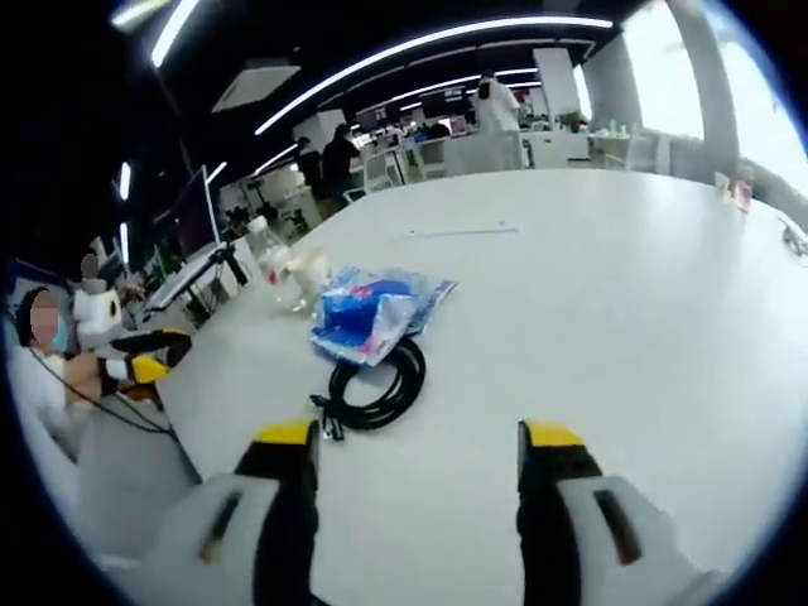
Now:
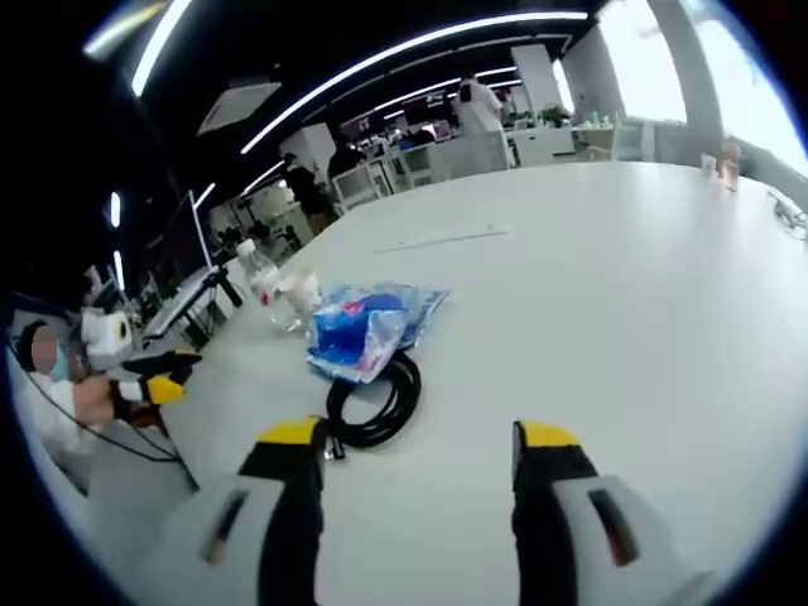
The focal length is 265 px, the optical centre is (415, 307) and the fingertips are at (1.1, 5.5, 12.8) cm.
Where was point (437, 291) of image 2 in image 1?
[447, 280]
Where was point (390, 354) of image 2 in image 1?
[397, 339]
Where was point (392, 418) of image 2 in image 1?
[394, 402]
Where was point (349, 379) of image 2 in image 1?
[353, 361]
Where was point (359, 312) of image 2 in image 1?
[367, 296]
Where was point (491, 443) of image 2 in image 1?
[494, 432]
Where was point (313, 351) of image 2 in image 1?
[318, 332]
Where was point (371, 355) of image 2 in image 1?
[378, 338]
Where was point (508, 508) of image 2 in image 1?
[513, 506]
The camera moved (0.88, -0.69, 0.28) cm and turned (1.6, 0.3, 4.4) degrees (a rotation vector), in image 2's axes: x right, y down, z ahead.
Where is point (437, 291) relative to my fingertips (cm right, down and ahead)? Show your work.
Same point in image 1: (447, 280)
Lens distortion: small
Corrected for the turn = (447, 280) rotated by (-1.6, -0.3, -4.4) degrees = (444, 285)
Parallax in x = 444 - 437 = 7 px, too small to triangulate
Depth by eye: about 34.8 cm
Right of the camera = (x - centre x) * depth / focal length = (437 - 415) * 34.8 / 265 = 2.9 cm
Down from the camera = (y - centre y) * depth / focal length = (291 - 307) * 34.8 / 265 = -2.1 cm
From the fingertips = (right, down, depth) - fingertips = (2.9, -2.1, 34.8) - (1.1, 5.5, 12.8) = (1.8, -7.6, 22.0) cm
Between the fingers? no
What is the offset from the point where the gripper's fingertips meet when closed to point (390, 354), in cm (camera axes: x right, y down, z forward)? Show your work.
Same point in image 1: (397, 339)
Lens distortion: small
Corrected for the turn = (397, 339) rotated by (-1.6, -0.3, -4.4) degrees = (398, 348)
Parallax in x = 398 - 390 = 8 px, too small to triangulate
Depth by eye: about 27.4 cm
Right of the camera = (x - centre x) * depth / focal length = (390 - 415) * 27.4 / 265 = -2.6 cm
Down from the camera = (y - centre y) * depth / focal length = (354 - 307) * 27.4 / 265 = 4.9 cm
From the fingertips = (right, down, depth) - fingertips = (-2.6, 4.9, 27.4) - (1.1, 5.5, 12.8) = (-3.7, -0.6, 14.6) cm
Between the fingers? no
